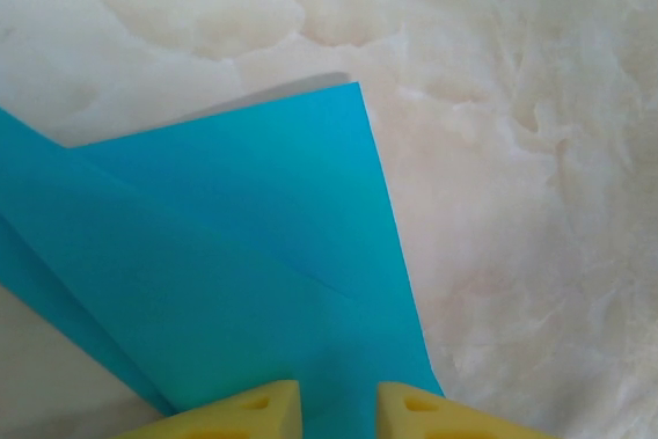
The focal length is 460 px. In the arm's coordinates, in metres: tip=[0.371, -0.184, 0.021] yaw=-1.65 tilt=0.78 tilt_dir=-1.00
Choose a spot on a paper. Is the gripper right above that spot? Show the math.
Paper: at (217, 254)
Going straight down, the gripper lands at: (321, 393)
Error right in the image ≈ -0.024 m
Error up in the image ≈ 0.030 m
Image right, in the arm's axes = (cos(yaw), sin(yaw)) = (cos(-1.65), sin(-1.65)) = (-0.079, -0.997)
Image up, in the arm's axes = (-sin(yaw), cos(yaw)) = (0.997, -0.079)
Move = error right × image right + error up × image up = -0.024 × (-0.079, -0.997) + 0.030 × (0.997, -0.079) = (0.032, 0.022) m
Target = tip + move = (0.371, -0.184) + (0.032, 0.022) = (0.403, -0.162) m
Distance to move = √(0.032² + 0.022²) = 0.039 m
Lined up (within 0.02 m)? 0.039 ≥ 0.02, so no
